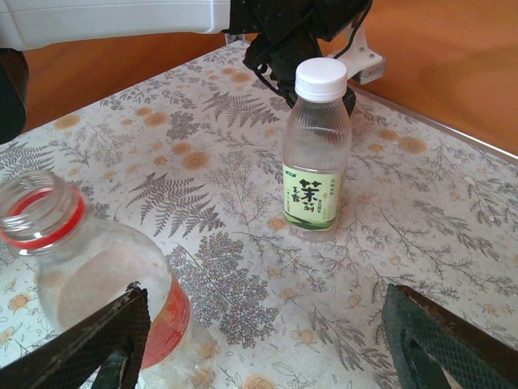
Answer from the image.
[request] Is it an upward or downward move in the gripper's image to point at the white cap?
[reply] Up
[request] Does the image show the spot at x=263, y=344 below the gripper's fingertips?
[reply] Yes
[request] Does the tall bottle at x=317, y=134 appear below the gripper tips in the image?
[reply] No
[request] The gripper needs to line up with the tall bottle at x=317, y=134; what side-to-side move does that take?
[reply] 4.5 cm right
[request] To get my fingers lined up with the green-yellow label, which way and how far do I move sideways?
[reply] 4.8 cm right
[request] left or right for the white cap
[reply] Right
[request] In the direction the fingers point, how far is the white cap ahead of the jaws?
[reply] 17.4 cm
